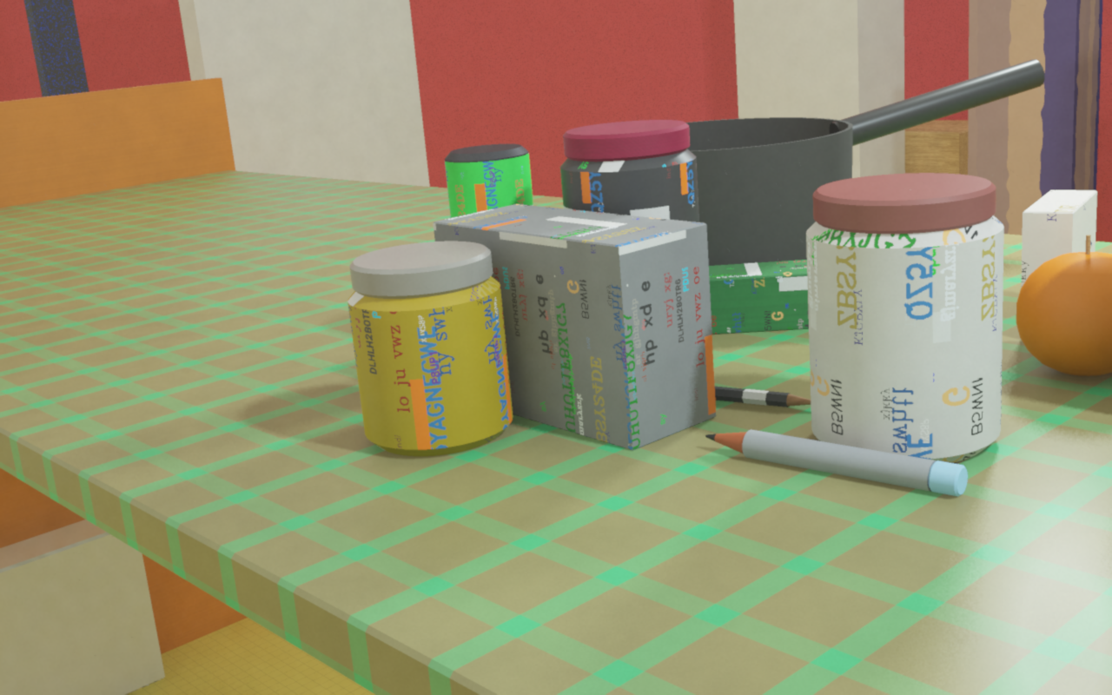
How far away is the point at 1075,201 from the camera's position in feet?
2.444

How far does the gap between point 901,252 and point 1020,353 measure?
22.6 centimetres

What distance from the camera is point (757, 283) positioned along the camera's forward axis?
804 mm

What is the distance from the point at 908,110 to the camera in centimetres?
94.2

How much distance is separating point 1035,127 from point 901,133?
0.824m

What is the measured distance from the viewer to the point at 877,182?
59.0cm

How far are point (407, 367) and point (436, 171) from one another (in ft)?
10.682

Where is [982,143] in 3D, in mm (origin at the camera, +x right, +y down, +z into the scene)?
(781, -373, 2265)

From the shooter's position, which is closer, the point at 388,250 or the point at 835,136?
the point at 388,250

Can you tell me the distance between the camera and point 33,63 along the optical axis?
397.0cm

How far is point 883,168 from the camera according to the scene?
9.742 ft

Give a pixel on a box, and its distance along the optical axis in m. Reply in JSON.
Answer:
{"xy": [601, 318], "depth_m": 0.613}

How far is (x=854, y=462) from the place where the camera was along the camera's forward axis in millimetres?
556

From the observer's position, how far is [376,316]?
616mm

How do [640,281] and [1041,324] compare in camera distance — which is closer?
[640,281]

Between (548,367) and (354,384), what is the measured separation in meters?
0.171

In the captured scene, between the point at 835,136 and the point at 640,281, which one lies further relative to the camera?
the point at 835,136

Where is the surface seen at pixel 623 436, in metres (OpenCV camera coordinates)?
(0.034, 0.045, 0.622)
